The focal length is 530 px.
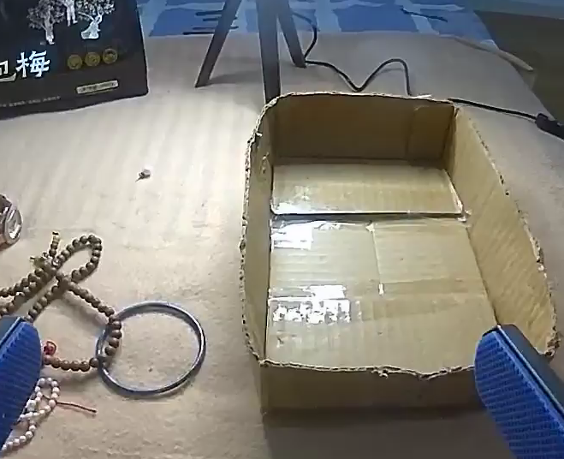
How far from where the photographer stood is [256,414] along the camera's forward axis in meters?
0.30

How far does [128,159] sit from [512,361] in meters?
0.44

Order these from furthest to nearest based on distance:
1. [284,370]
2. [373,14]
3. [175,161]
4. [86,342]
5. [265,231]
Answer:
[373,14] → [175,161] → [265,231] → [86,342] → [284,370]

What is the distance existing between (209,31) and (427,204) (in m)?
0.47

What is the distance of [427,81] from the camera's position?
603 mm

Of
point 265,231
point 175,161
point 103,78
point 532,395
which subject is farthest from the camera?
point 103,78

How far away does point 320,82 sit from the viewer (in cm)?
59.5

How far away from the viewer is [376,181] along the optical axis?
0.45m

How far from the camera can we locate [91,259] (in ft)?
1.24

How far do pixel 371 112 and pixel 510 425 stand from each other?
379 millimetres

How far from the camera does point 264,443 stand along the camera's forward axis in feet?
0.93

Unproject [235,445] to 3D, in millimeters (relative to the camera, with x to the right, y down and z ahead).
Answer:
(-25, 124, 282)

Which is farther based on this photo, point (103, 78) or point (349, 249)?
point (103, 78)

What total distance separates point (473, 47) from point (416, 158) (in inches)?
13.23

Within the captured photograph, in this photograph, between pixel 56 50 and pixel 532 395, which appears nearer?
pixel 532 395

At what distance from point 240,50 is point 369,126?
0.939 ft

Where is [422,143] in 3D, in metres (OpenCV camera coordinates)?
(0.127, -0.075, 0.458)

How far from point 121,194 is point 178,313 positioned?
0.467 ft

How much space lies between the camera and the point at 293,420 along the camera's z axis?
0.968 feet

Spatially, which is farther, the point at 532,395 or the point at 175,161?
the point at 175,161

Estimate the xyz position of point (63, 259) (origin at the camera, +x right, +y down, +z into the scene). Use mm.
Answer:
(-165, 25, 377)

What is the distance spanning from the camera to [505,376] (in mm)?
98

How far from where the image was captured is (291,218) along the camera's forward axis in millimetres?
411
